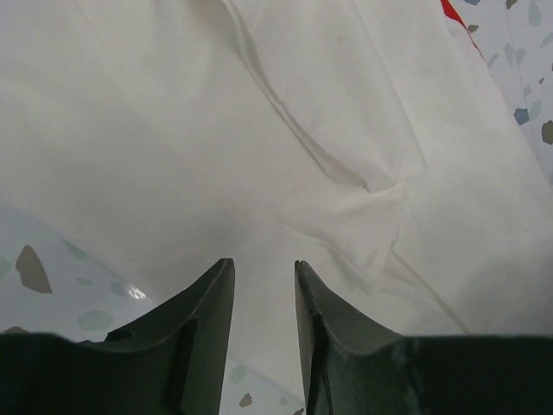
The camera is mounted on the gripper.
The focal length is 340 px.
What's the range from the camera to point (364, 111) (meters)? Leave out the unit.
0.203
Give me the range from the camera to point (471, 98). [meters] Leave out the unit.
0.223
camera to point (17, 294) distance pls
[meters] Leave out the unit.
0.173
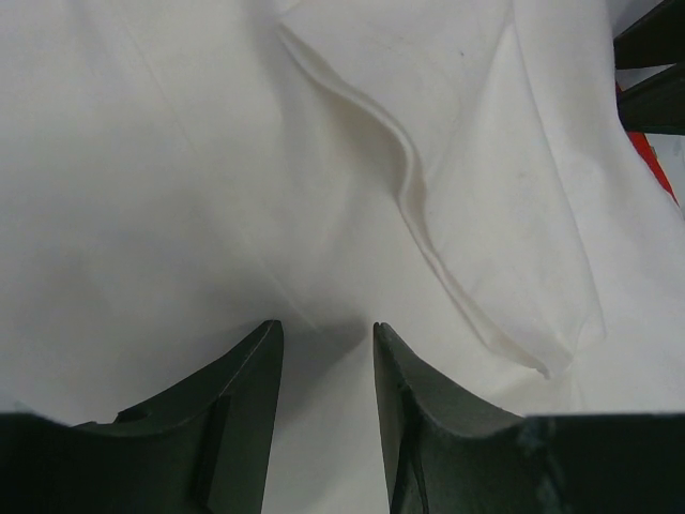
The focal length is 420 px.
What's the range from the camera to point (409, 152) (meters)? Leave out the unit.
0.155
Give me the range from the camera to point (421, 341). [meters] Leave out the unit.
0.177
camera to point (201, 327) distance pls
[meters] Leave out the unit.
0.143
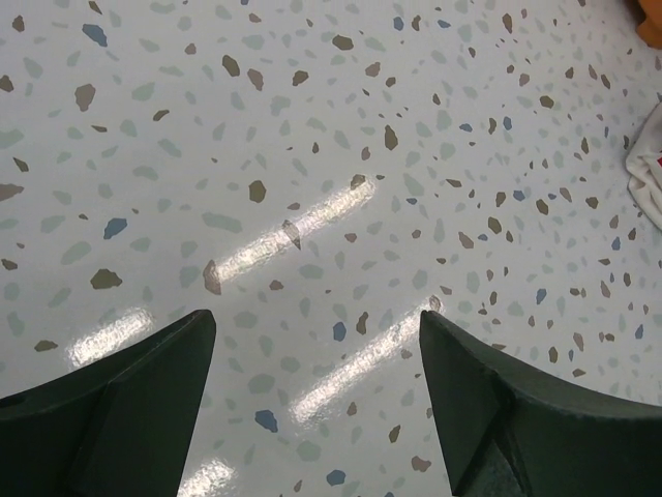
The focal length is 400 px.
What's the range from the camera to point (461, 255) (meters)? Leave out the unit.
0.391
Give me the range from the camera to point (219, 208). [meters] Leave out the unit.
0.322
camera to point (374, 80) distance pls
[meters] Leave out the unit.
0.390
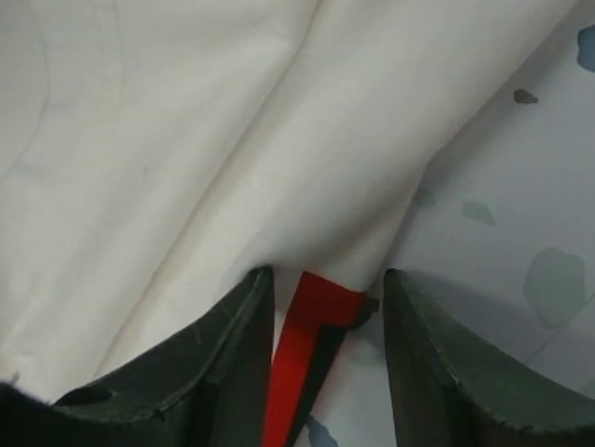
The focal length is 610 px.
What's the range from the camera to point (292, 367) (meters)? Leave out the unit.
0.158
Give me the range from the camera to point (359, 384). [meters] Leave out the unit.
0.162
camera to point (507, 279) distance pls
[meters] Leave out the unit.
0.138
